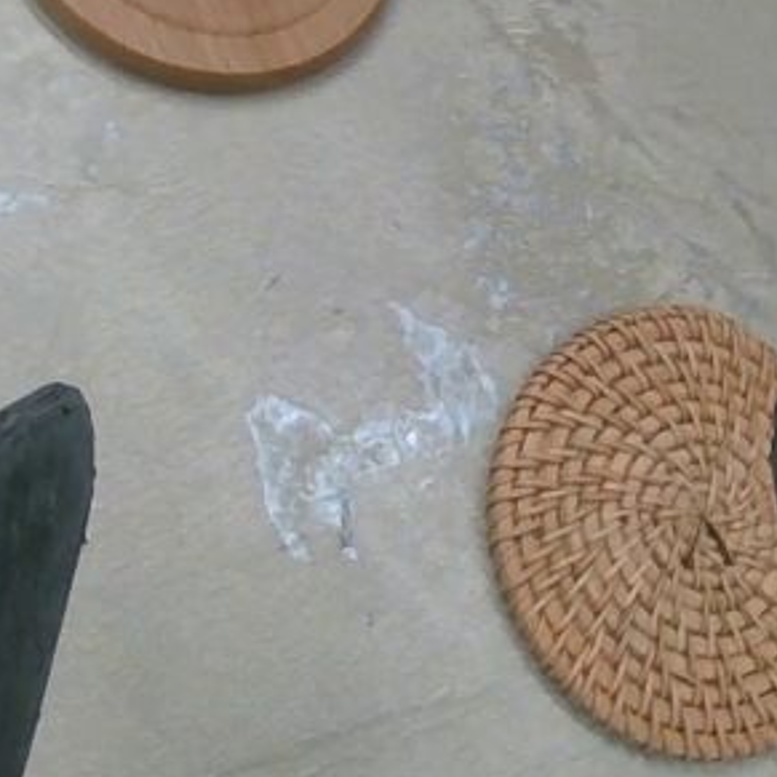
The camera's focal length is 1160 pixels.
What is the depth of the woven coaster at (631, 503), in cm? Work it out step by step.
True span: about 9.6 cm
Edges: (631, 312), (667, 754)
Span in the image = sqrt((667 - 631)^2 + (754 - 312)^2) = 443 px
Distance from the camera = focal length * true span / span in the image = 1160 * 9.6 / 443 = 25.1 cm
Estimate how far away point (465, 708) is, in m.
0.233
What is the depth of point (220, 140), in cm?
25.1
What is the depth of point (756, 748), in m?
0.248
